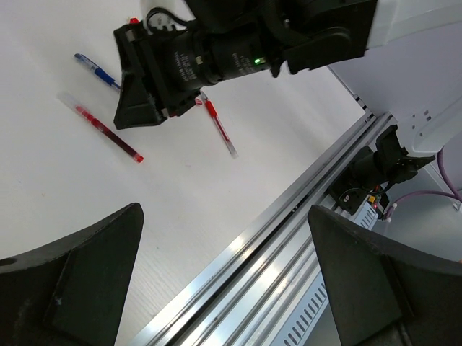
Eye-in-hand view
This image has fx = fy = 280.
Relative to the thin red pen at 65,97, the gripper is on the right.
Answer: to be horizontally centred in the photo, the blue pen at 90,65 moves right.
